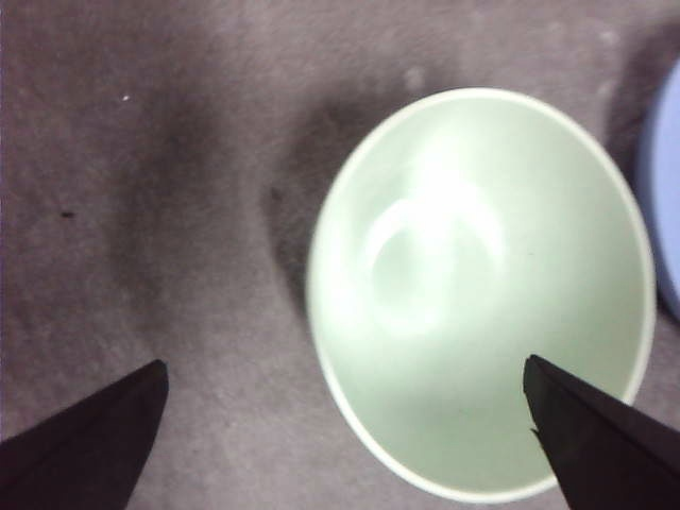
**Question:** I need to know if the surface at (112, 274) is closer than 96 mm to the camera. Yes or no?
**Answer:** no

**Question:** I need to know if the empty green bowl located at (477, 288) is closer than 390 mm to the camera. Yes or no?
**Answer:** yes

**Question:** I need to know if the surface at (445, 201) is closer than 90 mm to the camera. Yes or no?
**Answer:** no

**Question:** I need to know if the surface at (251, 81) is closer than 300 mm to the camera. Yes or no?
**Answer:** yes

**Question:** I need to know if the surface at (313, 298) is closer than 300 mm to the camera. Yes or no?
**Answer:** yes

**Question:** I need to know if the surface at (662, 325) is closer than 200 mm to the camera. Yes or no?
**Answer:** no

